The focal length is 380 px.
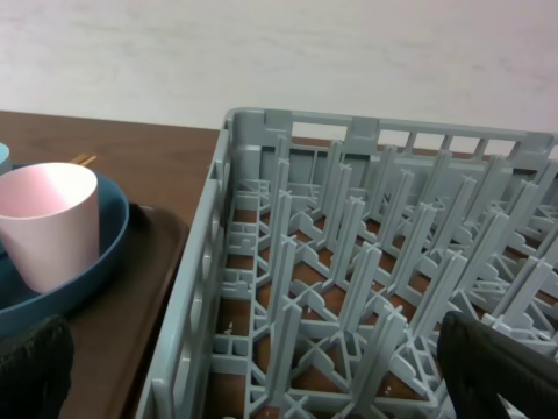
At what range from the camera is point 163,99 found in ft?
1.883

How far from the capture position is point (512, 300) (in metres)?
0.262

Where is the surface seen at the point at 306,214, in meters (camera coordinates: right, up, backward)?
(0.028, -0.005, -0.399)

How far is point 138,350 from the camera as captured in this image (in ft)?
0.835

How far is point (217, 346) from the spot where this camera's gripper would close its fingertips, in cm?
17.5

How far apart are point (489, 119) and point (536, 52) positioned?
0.099 m

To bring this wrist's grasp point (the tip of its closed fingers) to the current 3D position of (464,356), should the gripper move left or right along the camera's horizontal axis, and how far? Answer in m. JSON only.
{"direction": "right", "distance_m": 0.050}

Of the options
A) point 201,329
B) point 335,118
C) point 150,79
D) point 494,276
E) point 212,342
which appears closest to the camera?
point 201,329

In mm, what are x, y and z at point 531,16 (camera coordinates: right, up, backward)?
(329, 252, -518)

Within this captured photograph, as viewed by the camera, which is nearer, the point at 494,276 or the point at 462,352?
the point at 462,352

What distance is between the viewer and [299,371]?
24.8 cm

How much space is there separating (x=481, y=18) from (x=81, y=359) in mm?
600

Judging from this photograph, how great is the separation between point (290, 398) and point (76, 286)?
16.1 centimetres

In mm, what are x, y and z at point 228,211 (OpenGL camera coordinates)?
(-51, -2, -372)

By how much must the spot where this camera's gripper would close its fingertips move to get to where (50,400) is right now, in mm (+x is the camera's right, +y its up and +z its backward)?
(-44, -10, 13)

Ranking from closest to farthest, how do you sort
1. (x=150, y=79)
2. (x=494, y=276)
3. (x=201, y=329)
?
(x=201, y=329) → (x=494, y=276) → (x=150, y=79)

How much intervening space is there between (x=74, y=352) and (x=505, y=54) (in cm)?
62.3

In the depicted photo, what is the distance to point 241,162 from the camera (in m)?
0.417

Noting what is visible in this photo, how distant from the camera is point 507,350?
7.6 centimetres

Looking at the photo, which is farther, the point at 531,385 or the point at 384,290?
the point at 384,290

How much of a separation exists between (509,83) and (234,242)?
1.554 feet

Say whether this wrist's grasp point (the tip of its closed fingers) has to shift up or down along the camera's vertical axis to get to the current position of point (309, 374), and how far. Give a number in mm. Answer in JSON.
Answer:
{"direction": "down", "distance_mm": 75}

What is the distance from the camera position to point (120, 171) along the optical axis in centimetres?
45.9

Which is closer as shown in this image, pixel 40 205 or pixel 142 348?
pixel 142 348

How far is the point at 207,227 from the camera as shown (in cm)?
22.2

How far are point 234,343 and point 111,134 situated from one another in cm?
41.9

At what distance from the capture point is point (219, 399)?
23.6 cm
